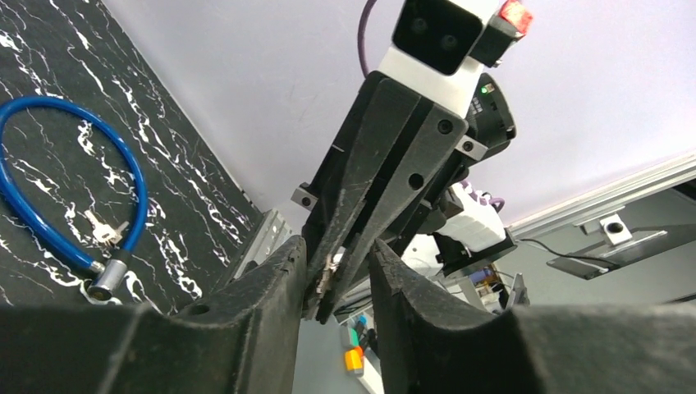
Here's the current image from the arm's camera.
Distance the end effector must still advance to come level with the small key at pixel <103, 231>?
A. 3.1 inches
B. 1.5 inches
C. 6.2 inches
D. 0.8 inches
C.

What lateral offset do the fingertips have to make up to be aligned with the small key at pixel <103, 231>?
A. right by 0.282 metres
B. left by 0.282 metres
B.

